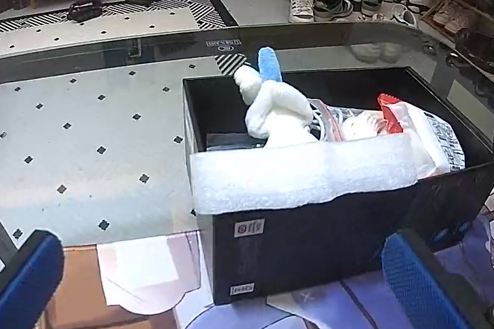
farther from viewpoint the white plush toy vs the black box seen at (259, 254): the white plush toy
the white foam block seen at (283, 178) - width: 22 millimetres
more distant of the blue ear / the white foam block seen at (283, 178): the blue ear
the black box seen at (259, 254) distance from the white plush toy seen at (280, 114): 74 millimetres
